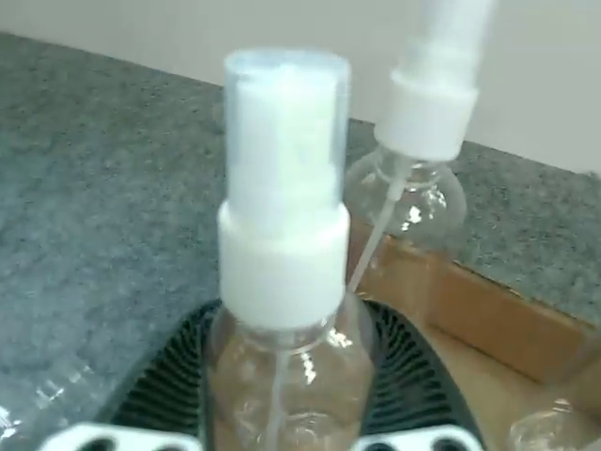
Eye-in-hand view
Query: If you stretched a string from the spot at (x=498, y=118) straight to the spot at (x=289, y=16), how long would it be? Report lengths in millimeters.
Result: 151mm.
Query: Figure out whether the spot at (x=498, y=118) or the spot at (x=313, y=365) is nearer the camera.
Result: The spot at (x=313, y=365).
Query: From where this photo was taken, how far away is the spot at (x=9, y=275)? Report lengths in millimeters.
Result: 213mm.
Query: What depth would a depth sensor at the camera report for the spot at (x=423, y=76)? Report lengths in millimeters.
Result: 98mm.
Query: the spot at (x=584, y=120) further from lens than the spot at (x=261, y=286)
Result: Yes.
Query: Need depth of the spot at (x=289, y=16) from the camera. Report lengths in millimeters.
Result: 282mm.
